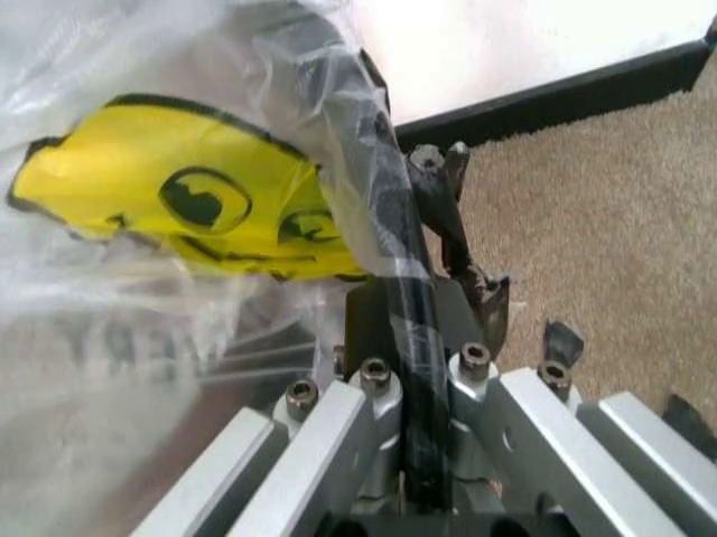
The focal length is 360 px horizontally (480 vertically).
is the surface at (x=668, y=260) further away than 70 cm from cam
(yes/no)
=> No
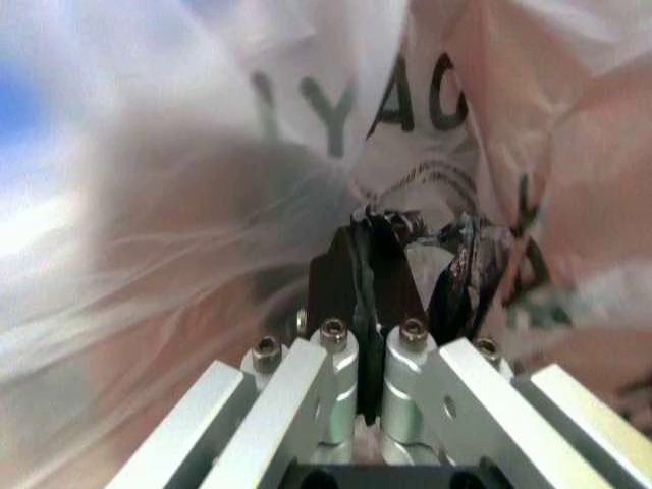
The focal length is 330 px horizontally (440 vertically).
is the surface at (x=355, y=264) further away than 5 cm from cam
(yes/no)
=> Yes
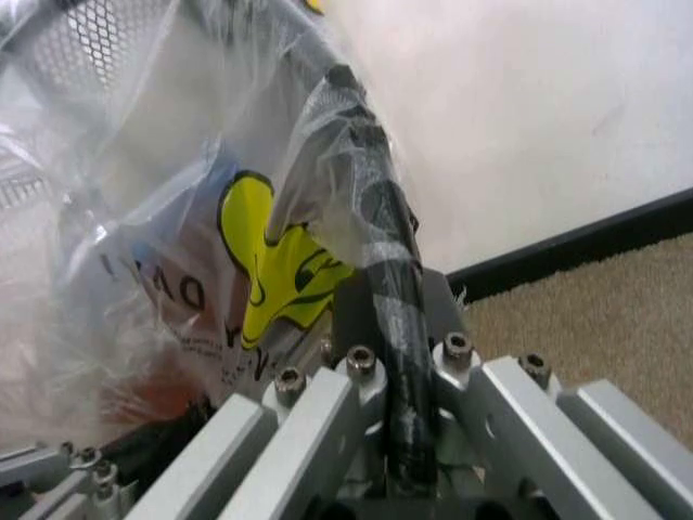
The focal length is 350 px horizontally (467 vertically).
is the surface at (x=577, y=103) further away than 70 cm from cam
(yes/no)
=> No
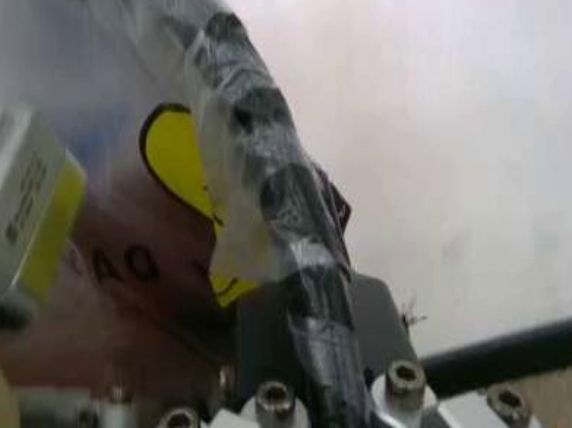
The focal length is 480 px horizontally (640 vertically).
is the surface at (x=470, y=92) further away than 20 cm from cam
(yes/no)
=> Yes
